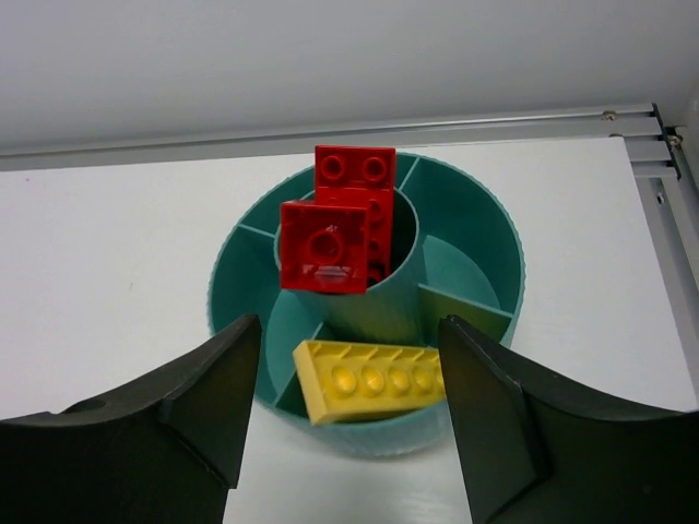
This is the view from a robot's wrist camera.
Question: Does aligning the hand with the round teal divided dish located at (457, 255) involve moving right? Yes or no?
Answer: Yes

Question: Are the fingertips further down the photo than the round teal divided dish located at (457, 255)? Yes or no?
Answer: Yes

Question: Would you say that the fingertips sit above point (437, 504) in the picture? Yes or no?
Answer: Yes

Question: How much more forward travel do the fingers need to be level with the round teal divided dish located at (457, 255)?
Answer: 9 cm

